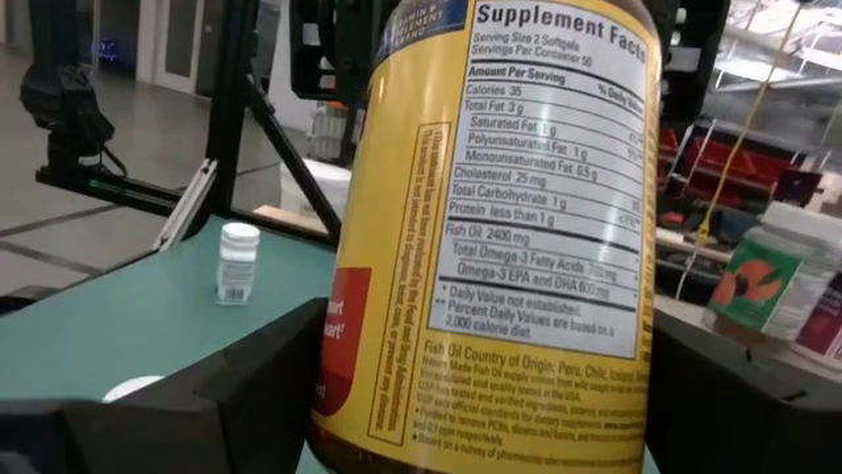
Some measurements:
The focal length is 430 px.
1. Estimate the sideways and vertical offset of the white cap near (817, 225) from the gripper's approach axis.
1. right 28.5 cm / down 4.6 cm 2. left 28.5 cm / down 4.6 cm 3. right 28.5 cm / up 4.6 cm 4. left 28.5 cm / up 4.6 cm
1
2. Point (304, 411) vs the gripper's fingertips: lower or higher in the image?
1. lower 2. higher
1
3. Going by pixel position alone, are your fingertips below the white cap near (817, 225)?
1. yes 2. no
1
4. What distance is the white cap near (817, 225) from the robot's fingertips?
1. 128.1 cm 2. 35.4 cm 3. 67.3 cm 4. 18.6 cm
2
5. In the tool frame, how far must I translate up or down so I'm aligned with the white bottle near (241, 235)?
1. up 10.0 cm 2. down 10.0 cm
2
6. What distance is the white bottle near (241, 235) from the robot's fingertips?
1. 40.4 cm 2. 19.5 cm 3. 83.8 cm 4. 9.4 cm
1
